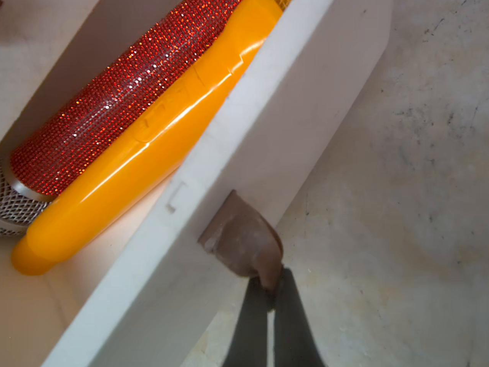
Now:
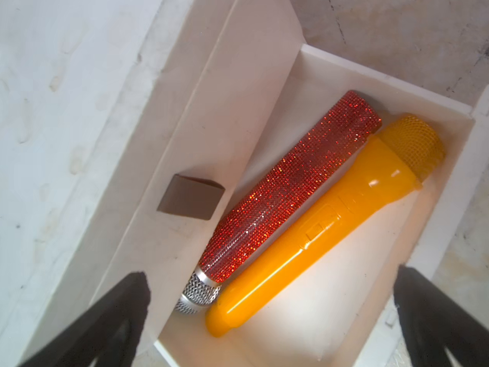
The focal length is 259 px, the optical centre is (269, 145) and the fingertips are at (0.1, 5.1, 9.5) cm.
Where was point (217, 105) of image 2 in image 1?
out of view
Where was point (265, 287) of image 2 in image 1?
[94, 201]
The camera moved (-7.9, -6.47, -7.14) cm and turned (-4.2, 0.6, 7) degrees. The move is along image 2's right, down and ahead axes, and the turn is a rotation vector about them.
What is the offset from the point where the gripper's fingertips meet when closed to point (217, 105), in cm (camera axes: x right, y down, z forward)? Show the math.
Same point in image 1: out of view, so can't triangulate
Depth by eye ≈ 14.4 cm
Right of the camera ≈ -2.8 cm
Down from the camera ≈ -2.1 cm
Offset = (right, down, depth) - fingertips = (-2.8, -2.1, 14.4) - (0.1, 5.1, 9.5) = (-2.9, -7.2, 4.9) cm
Between the fingers? no
